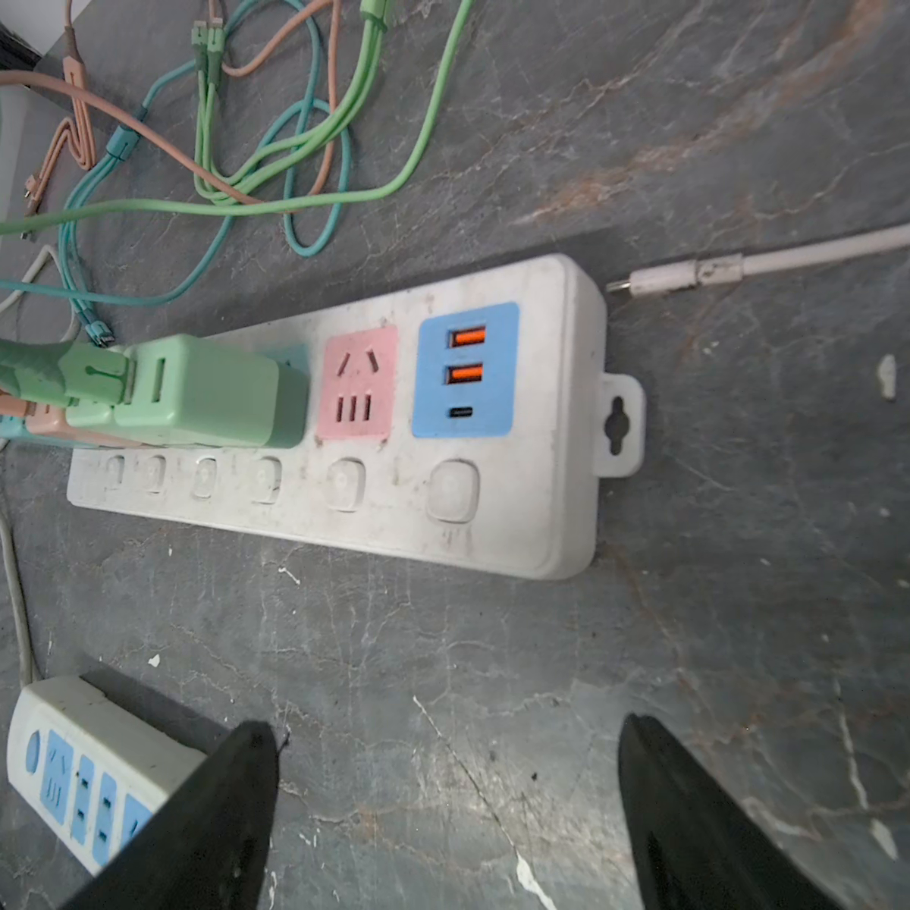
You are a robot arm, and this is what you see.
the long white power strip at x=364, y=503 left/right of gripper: left
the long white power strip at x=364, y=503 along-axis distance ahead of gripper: 2.8 in
